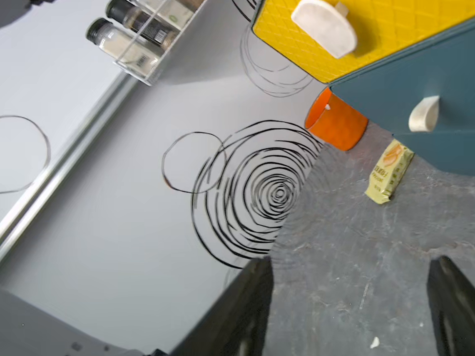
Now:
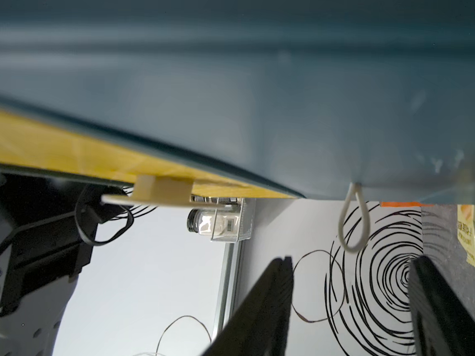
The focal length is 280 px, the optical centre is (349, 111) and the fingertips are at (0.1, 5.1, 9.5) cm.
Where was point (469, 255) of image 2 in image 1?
[373, 189]
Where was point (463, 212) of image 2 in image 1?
[385, 161]
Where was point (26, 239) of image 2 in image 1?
out of view
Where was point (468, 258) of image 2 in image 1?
[370, 190]
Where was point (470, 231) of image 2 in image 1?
[385, 174]
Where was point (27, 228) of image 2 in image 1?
out of view
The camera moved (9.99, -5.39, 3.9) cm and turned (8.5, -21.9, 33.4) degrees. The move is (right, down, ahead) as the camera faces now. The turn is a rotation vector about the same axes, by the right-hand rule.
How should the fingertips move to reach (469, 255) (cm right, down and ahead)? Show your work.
In image 1: (373, 189)
Lens distortion: small
With the camera's turn undone = (373, 189) rotated by (-8.5, 21.9, -33.4) degrees = (552, 183)
Disparity in x = 552 - 469 = 83 px
Pixels from centre = 552 - 349 = 203 px
Depth = (focal length * move right - pixels from centre * move ahead) / disparity = (280 * 9.99 - 203 * 3.9) / 83 = (2797.2 - 791.7) / 83 = 2005.5 / 83 = 24.2 cm
Right of the camera: about 10.4 cm
Down from the camera: about 11.7 cm
From the fingertips = (right, down, depth) - fingertips = (10.4, 11.7, 24.2) - (0.1, 5.1, 9.5) = (10.3, 6.6, 14.7) cm
Between the fingers? no
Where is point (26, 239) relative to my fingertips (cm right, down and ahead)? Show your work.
In image 1: out of view, so can't triangulate
Depth by eye: about 20.3 cm
Right of the camera: about -23.6 cm
Down from the camera: about 8.8 cm
From the fingertips = (right, down, depth) - fingertips = (-23.6, 8.8, 20.3) - (0.1, 5.1, 9.5) = (-23.7, 3.7, 10.8) cm
Between the fingers? no
